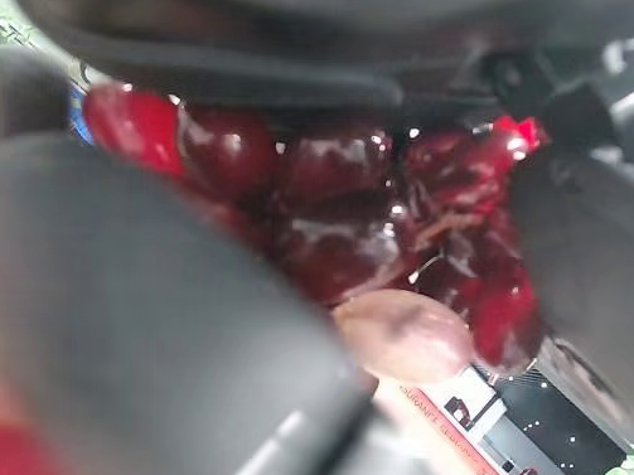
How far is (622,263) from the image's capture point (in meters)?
0.06

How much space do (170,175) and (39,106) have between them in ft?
0.17

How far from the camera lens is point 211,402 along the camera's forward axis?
5.8 cm

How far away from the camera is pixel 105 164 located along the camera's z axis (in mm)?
69

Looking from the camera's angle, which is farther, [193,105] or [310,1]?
[193,105]

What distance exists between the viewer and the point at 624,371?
69 mm

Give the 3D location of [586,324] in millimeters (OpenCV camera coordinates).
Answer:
(54, 17, 72)

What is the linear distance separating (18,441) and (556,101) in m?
0.10

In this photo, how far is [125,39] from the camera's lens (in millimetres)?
56

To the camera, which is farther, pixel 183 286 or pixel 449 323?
pixel 449 323

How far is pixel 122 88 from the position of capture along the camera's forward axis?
0.08 m

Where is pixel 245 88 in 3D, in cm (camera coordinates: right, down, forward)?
(-1.1, -2.4, 6.3)

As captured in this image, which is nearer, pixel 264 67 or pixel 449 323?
pixel 264 67

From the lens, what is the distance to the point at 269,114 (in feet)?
0.24

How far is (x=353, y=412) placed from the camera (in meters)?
0.06

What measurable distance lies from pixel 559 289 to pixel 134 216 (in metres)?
0.08

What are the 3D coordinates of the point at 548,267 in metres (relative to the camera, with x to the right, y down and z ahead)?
(0.049, 0.006, 0.075)

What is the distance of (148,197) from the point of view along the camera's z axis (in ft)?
0.22

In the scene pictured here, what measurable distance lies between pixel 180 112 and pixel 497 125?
64mm
